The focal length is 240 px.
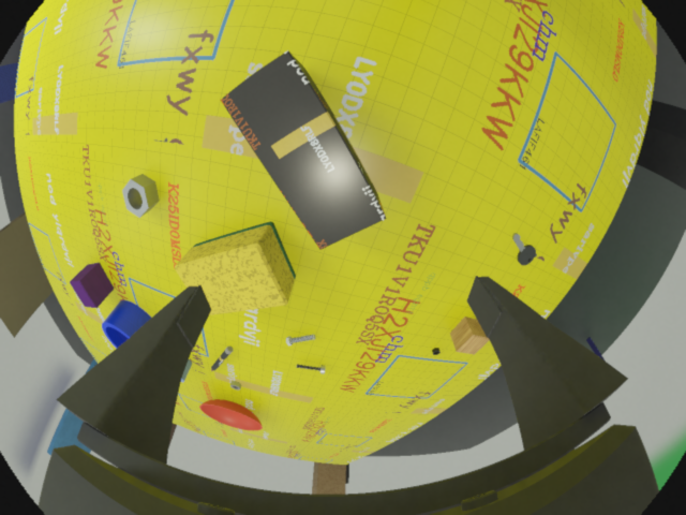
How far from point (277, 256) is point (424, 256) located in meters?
0.122

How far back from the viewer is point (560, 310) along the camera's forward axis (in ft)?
4.564

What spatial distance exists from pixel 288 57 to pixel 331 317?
8.65 inches

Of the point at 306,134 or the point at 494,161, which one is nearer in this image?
the point at 306,134

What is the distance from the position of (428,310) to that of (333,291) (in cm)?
9.9

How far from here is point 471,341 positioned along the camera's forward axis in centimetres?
22.1

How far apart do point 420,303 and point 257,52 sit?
9.99 inches

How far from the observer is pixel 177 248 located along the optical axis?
0.664 ft

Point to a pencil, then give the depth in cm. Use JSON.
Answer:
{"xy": [222, 357], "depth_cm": 28.4}

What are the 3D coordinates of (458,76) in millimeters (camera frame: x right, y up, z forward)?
(79, 124, 123)

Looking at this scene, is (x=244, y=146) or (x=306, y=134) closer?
(x=306, y=134)

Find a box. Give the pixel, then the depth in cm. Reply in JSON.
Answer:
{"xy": [304, 150], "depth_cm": 11.3}

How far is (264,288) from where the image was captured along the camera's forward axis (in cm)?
17.4

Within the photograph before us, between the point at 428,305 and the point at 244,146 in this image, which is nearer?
the point at 244,146

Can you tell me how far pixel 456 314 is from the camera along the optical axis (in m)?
0.240

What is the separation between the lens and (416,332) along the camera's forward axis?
10.00 inches

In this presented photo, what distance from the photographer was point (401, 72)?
125 mm

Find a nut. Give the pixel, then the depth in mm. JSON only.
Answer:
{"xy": [135, 199], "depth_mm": 165}

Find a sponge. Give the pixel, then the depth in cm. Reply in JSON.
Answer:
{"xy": [240, 269], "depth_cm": 16.5}

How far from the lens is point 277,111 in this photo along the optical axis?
101 millimetres

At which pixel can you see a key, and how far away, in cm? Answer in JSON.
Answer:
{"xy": [524, 251], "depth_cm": 19.1}

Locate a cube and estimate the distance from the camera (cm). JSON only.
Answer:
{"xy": [468, 336], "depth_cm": 22.2}

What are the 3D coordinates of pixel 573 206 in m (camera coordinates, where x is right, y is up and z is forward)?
(0.233, 0.051, 0.165)
